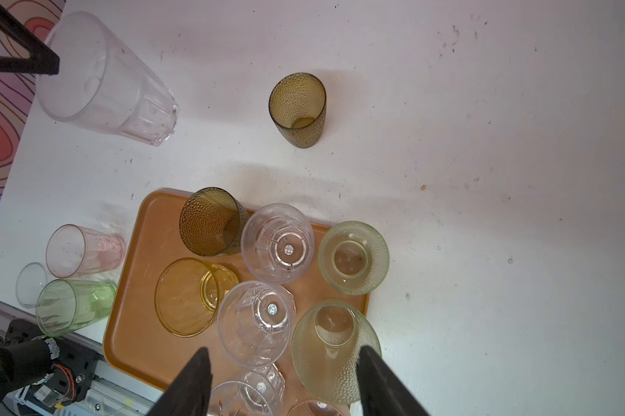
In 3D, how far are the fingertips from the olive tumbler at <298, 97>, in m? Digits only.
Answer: 0.330
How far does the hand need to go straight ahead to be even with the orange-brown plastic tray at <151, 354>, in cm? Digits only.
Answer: 19.5
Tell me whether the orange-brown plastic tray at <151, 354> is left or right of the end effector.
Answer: left
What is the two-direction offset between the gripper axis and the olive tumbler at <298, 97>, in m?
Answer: right: 0.030, then up: 0.076
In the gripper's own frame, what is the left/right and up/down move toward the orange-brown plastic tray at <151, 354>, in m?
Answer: left: 0.196, then down: 0.259
